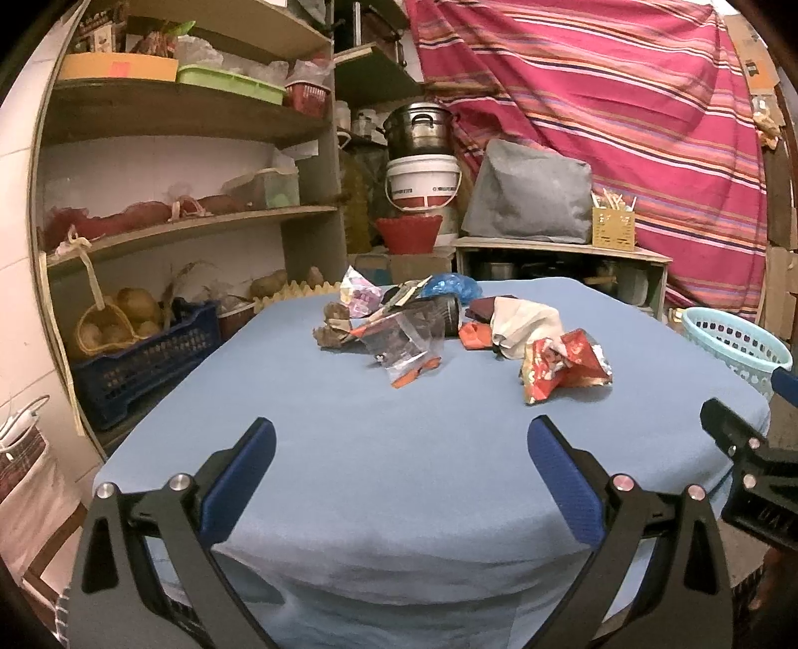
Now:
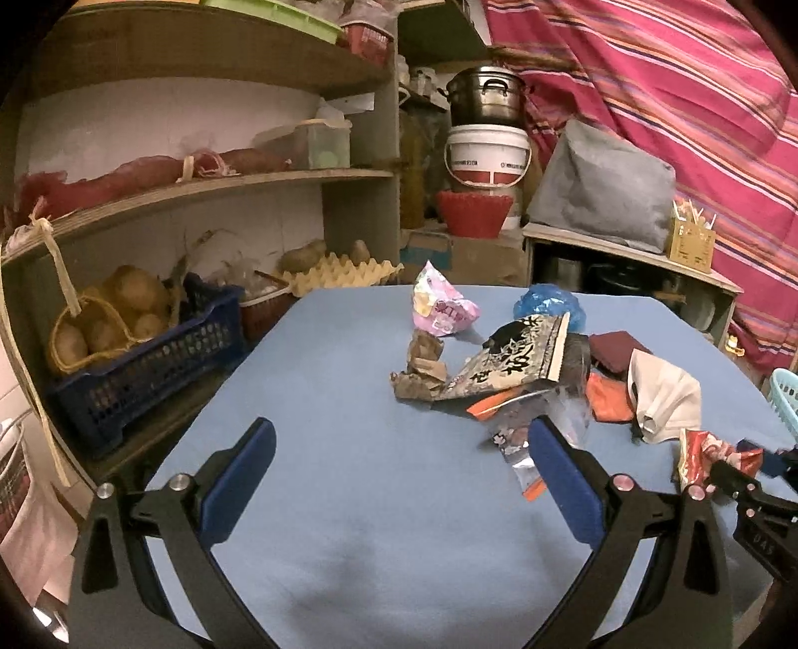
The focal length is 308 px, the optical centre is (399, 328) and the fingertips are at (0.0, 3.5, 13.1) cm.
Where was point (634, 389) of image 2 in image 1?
[493, 321]
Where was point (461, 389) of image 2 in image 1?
[354, 330]
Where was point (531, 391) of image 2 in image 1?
[388, 315]
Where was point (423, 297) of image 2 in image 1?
[345, 290]
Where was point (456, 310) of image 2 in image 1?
[368, 295]
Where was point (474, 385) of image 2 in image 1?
[363, 327]
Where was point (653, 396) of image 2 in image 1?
[505, 321]
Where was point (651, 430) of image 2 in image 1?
[507, 346]
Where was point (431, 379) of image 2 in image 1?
[341, 332]
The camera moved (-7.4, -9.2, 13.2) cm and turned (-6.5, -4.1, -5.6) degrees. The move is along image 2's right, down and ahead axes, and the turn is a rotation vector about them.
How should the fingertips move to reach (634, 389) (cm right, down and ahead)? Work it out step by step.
Same point in image 1: (493, 321)
Lens distortion: too large to triangulate
Depth ≈ 21.8 cm
Right of the camera ≈ 21.6 cm
Down from the camera ≈ 5.6 cm
From the fingertips = (right, down, depth) - fingertips = (21.6, 5.6, 21.8) - (0.0, 3.5, 13.1) = (21.6, 2.1, 8.7) cm
Between the fingers? no
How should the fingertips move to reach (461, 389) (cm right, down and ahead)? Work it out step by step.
Same point in image 1: (354, 330)
Lens distortion: small
Without the rotation = (354, 330) rotated by (6.5, 4.1, 5.6) degrees = (378, 292)
Parallax in y = 292 - 389 = -97 px
Pixels from centre = 292 - 328 = -36 px
Depth = (focal length × move down - pixels from centre × move ahead) / parallax = (308 × (-9.2) - (-36) × 13.2) / (-97) = (-2833.6 - (-475.2)) / (-97) = -2358.4 / (-97) = 24.3 cm
Right of the camera ≈ 5.0 cm
Down from the camera ≈ 5.0 cm
From the fingertips = (right, down, depth) - fingertips = (5.0, 5.0, 24.3) - (0.0, 3.5, 13.1) = (5.0, 1.5, 11.2) cm
Between the fingers? no
